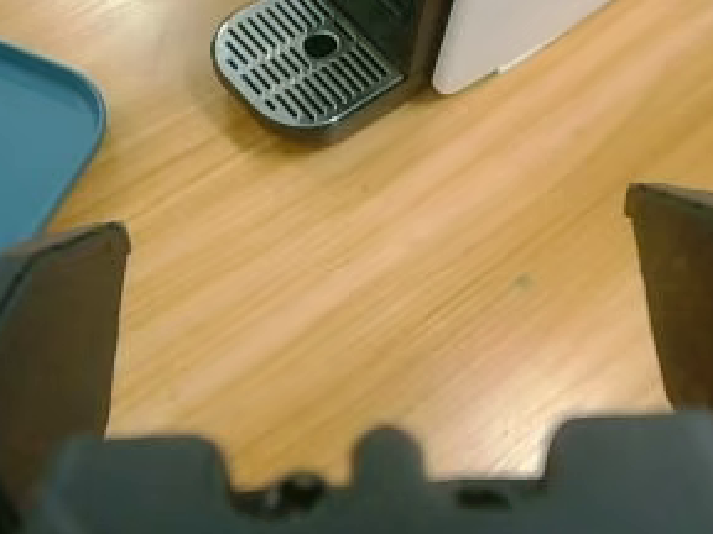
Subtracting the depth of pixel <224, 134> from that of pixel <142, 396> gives -63 mm.
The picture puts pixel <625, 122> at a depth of 412 mm.
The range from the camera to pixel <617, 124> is 410 mm.
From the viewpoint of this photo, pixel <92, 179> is 359 mm away.
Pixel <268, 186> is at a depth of 369 mm.
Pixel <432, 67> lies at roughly 379 mm from the camera.
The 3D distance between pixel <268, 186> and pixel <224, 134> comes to 38 mm.
